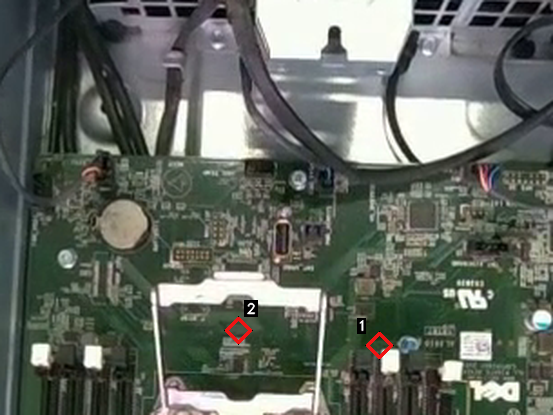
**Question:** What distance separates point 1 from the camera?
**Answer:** 289 millimeters.

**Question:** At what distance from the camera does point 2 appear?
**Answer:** 290 millimeters.

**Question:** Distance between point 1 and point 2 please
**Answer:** 58 millimeters.

